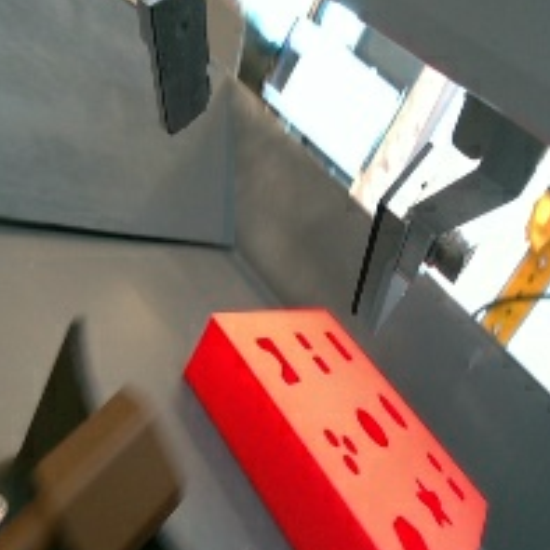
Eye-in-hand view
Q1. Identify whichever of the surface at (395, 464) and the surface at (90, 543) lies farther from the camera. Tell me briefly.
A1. The surface at (395, 464) is deeper.

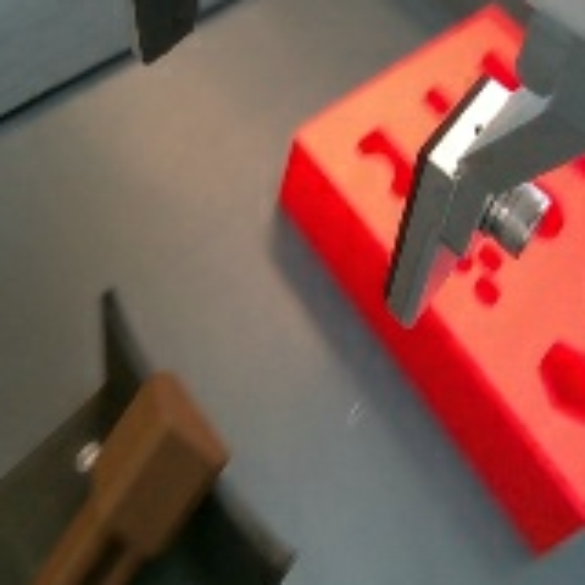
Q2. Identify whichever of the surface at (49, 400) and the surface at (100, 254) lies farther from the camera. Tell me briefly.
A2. The surface at (100, 254) is deeper.

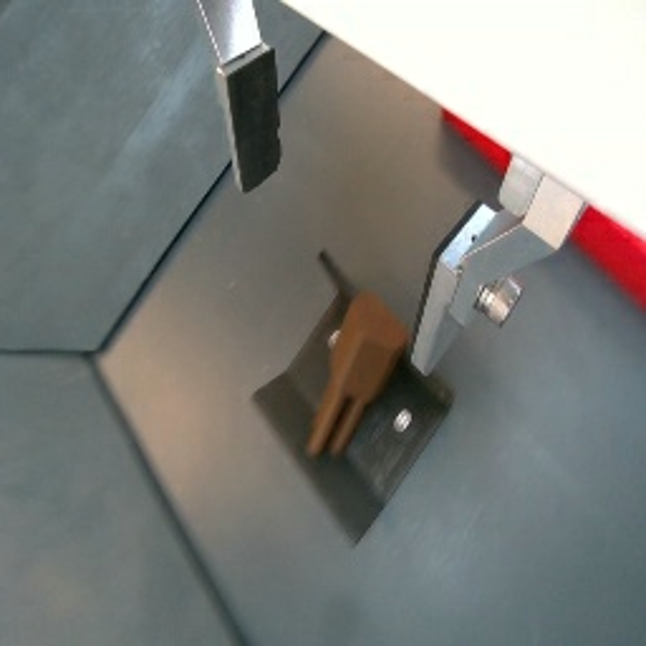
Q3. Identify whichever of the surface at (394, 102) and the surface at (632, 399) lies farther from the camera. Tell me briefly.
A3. The surface at (394, 102) is deeper.

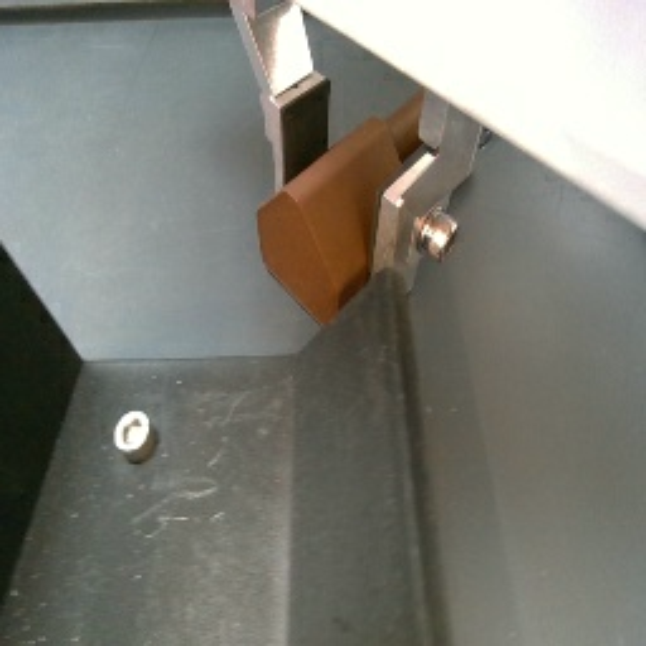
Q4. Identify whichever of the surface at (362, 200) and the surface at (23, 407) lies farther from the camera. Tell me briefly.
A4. The surface at (362, 200) is deeper.

